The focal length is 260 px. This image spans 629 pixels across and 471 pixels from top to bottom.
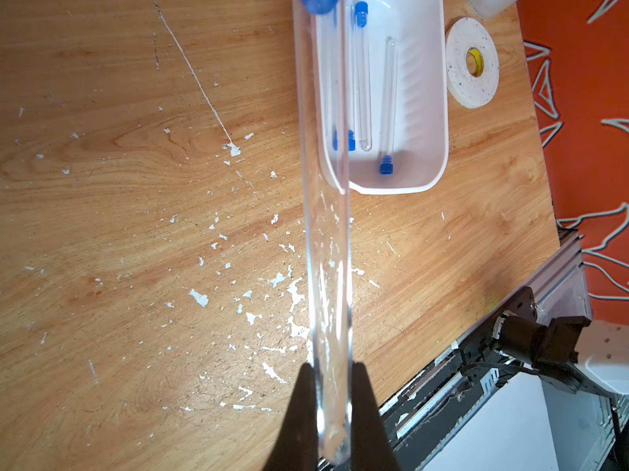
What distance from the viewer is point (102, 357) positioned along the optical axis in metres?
0.244

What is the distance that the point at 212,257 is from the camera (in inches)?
10.65

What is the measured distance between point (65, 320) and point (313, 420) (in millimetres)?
257

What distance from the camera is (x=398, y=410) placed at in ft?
1.204

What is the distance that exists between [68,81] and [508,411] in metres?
0.729

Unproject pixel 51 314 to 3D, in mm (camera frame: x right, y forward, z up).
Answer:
(-207, 231, -58)

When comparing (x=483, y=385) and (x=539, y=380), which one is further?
(x=539, y=380)

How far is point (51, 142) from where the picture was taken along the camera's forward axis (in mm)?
225

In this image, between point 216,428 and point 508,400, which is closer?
point 216,428

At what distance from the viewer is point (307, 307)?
0.308 m

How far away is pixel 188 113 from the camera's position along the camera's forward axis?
0.257 metres

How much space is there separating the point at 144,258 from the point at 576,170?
29.78 inches

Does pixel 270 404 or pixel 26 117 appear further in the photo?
pixel 270 404

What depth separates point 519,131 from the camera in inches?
17.43

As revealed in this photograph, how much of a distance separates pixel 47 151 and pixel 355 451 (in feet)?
0.957

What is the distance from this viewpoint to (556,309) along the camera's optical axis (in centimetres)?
50.7

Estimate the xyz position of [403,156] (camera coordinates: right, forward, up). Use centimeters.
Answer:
(11.9, 33.8, 9.9)

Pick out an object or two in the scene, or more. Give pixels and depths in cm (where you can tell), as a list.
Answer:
- white tray [442, 102]: 29.0 cm
- clear test tube [328, 245]
